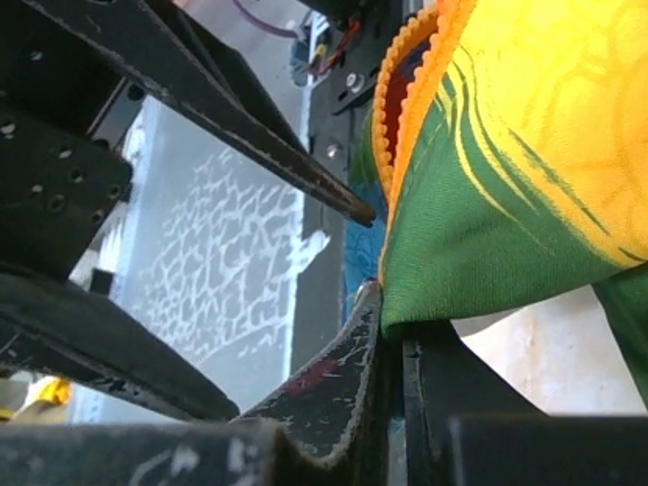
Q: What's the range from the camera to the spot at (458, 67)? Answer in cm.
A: It's about 9.9cm away.
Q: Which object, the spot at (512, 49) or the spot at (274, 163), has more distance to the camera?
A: That's the spot at (274, 163).
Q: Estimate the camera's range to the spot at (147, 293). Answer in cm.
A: I'd say 70.1cm.
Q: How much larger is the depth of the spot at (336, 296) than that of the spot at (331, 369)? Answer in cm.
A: The gap is 32.3cm.
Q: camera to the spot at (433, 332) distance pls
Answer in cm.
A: I'd say 11.0cm.
